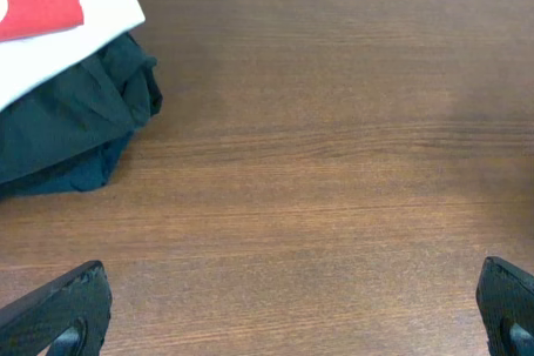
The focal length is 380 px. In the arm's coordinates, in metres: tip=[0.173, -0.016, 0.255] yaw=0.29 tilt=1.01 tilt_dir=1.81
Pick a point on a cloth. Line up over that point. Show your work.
Cloth: pixel (2, 68)
Going straight down, the gripper lands at: (268, 348)
Error right in the image ~ -0.206 m
Error up in the image ~ 0.167 m
Image right, in the arm's axes = (cos(yaw), sin(yaw)) = (cos(0.29), sin(0.29)) = (0.958, 0.286)
Image up, in the arm's axes = (-sin(yaw), cos(yaw)) = (-0.286, 0.958)
Move = error right * image right + error up * image up = -0.206 * (0.958, 0.286) + 0.167 * (-0.286, 0.958) = (-0.245, 0.101) m
Goal = tip + move = (0.173, -0.016) + (-0.245, 0.101) = (-0.072, 0.085) m
Distance to move = sqrt((-0.245)**2 + 0.101**2) = 0.265 m
Lined up before the move (within 0.02 m)? 0.265 >= 0.02, so no
